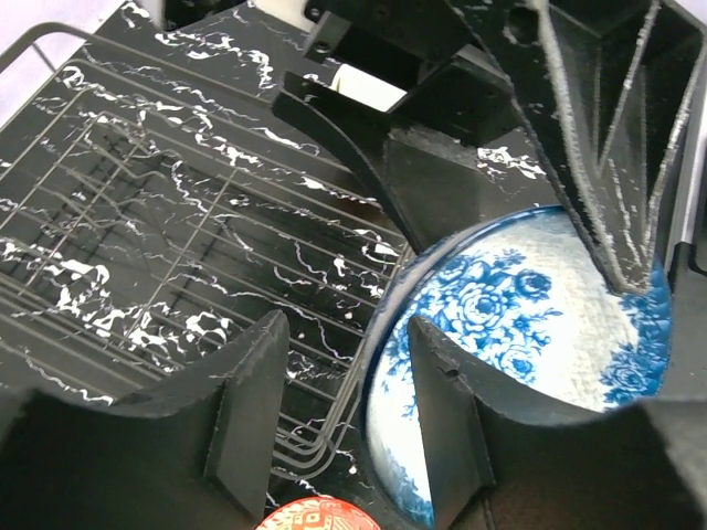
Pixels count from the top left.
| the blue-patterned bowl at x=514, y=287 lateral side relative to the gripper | Right. |
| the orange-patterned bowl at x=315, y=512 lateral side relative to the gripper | Left. |
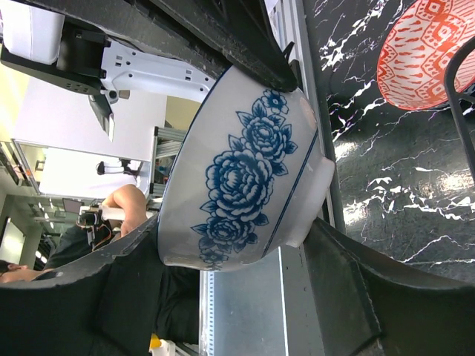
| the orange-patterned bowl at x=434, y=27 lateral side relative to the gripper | Right. |
